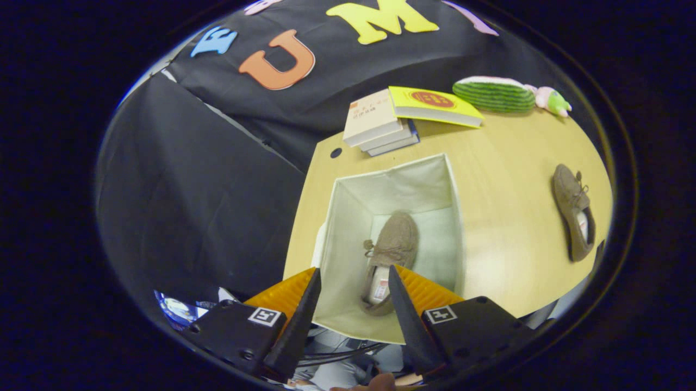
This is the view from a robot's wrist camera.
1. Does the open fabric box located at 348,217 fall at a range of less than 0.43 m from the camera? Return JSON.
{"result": true}
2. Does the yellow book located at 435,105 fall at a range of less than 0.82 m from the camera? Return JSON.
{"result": true}
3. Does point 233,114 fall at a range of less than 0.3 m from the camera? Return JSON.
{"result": false}
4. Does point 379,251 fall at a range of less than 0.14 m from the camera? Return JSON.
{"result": false}
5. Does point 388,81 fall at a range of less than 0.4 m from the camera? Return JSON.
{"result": false}
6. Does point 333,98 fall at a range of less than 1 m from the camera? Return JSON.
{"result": true}
